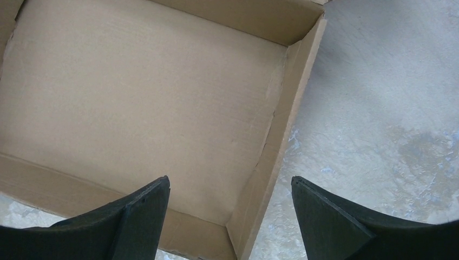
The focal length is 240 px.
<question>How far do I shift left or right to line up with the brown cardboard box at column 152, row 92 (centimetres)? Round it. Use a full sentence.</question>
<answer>For the fingers to line up with the brown cardboard box at column 152, row 92, the hand should shift 7 cm left.</answer>
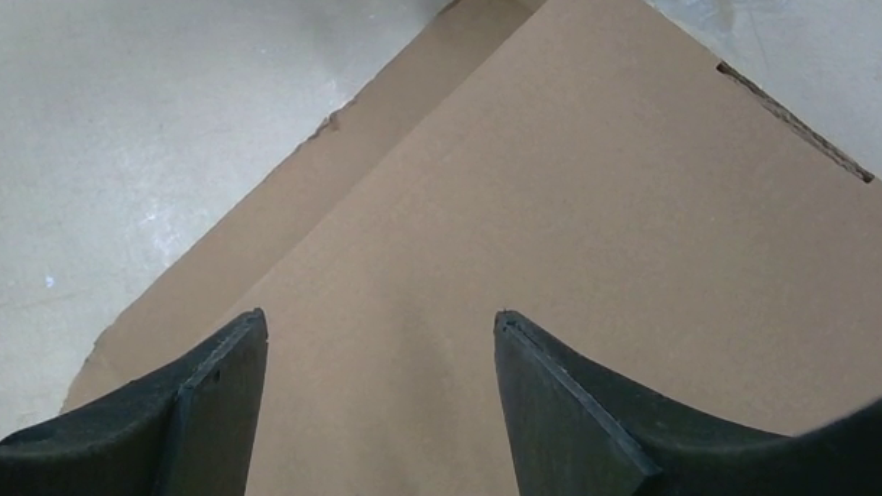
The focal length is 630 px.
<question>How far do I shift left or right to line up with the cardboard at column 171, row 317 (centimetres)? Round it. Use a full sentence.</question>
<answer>For the fingers to line up with the cardboard at column 171, row 317, the hand should shift 10 cm left.</answer>
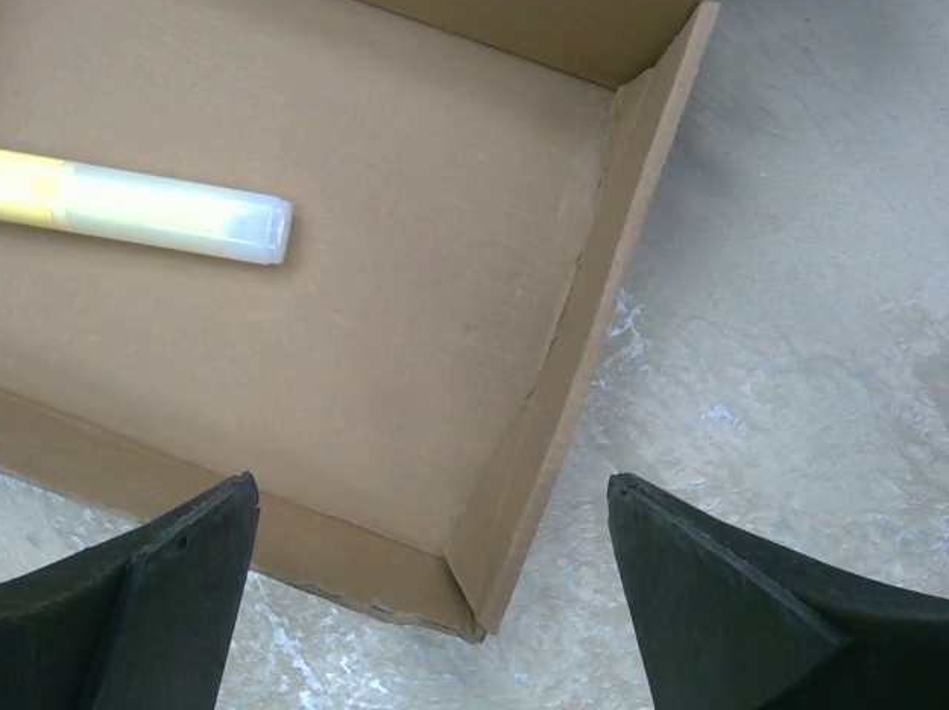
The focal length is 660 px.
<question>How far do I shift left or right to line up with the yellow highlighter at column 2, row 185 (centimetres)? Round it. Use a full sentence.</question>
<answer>For the fingers to line up with the yellow highlighter at column 2, row 185, the hand should shift 14 cm left.</answer>
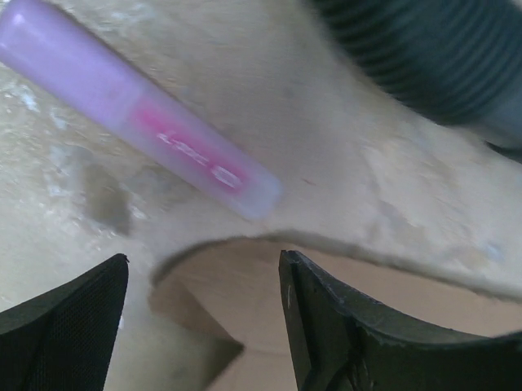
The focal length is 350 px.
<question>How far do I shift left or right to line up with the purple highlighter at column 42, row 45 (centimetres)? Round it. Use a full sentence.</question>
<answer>For the fingers to line up with the purple highlighter at column 42, row 45, the hand should shift 5 cm left.</answer>
